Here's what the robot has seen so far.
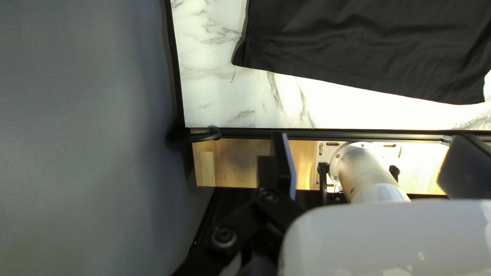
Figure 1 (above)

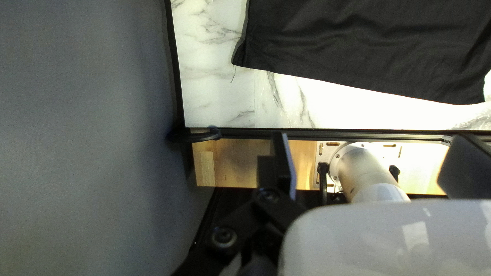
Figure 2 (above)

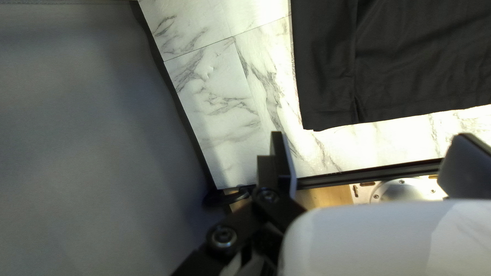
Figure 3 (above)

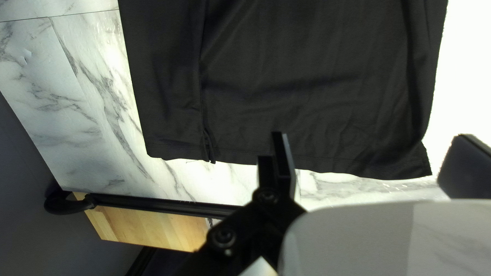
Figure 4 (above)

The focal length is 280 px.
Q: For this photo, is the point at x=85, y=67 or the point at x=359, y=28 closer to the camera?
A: point at x=359, y=28
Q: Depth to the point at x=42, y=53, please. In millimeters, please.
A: 390
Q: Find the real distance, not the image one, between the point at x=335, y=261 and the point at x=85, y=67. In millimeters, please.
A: 416
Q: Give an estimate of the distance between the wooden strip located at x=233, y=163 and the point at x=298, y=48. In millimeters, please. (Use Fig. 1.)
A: 296
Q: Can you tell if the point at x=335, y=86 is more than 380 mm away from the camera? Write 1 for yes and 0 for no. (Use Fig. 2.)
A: 1
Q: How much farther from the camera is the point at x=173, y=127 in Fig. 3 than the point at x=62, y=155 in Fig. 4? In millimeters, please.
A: 107
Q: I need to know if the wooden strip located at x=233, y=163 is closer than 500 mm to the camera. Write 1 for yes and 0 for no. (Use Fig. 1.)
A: 0
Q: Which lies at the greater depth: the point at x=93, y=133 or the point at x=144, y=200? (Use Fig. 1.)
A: point at x=144, y=200
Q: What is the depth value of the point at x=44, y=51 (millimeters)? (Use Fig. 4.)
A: 387
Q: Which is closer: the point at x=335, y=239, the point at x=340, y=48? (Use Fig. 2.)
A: point at x=335, y=239
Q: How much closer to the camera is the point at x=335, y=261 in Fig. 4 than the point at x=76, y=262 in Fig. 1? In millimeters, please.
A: 279
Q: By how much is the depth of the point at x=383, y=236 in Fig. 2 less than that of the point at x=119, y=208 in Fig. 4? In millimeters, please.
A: 494
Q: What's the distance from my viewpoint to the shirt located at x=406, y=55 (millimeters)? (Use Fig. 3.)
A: 444
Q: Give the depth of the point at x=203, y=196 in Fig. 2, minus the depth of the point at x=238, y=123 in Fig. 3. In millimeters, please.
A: 318
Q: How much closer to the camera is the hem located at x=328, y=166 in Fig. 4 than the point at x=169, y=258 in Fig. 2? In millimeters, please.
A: 267
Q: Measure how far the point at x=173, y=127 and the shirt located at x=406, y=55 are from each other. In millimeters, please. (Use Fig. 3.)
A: 449
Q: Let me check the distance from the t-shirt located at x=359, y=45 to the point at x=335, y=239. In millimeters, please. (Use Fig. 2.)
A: 533
